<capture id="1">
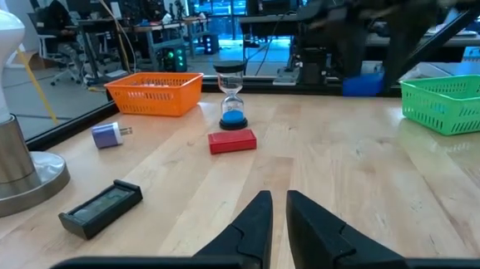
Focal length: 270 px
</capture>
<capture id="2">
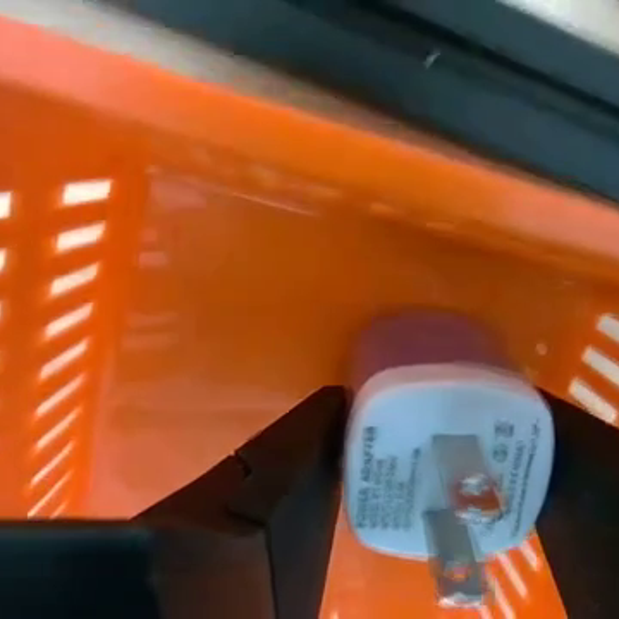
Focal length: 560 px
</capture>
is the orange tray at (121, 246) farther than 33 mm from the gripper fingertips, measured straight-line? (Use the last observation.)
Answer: Yes
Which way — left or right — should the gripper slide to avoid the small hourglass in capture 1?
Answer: Right
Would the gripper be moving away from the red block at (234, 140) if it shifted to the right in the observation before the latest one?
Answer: Yes
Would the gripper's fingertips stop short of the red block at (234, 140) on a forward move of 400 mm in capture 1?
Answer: No
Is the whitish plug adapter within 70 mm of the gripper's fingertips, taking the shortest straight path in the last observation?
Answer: Yes
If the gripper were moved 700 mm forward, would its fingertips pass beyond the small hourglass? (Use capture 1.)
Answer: Yes
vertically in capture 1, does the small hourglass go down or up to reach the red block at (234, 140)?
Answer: Down
